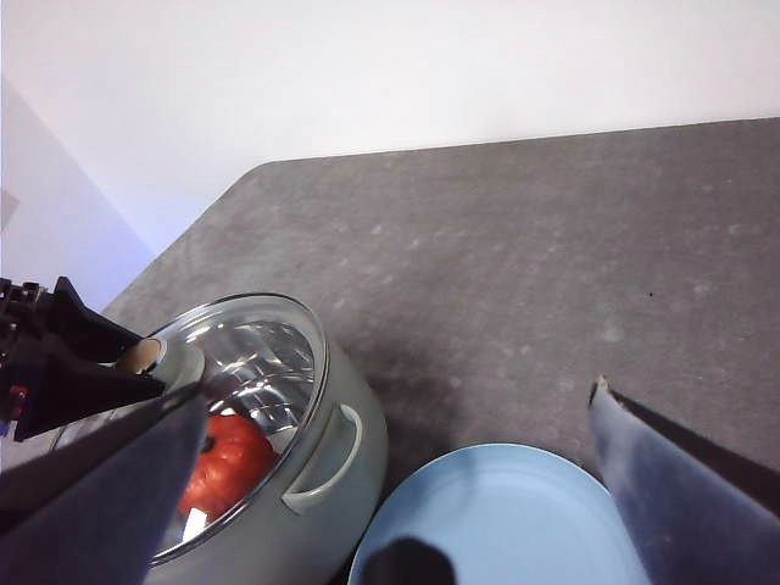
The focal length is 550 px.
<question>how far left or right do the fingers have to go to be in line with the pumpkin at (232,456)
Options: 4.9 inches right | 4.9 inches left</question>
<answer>4.9 inches left</answer>
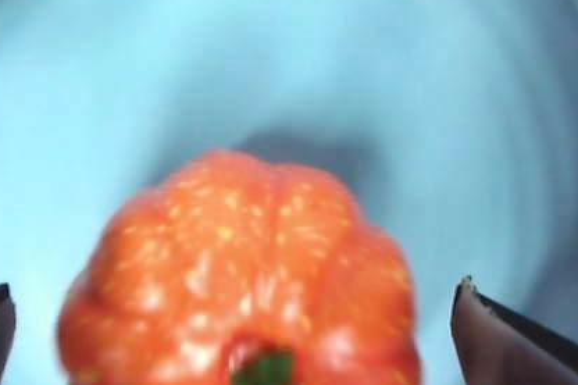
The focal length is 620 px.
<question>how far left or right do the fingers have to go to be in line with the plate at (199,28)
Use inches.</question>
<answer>0.4 inches left</answer>
